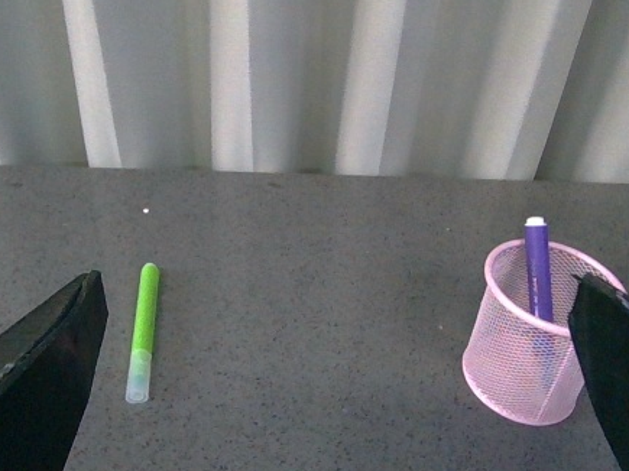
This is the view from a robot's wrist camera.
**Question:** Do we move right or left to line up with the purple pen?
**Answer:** right

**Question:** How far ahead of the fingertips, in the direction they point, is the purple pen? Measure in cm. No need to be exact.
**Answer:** 25

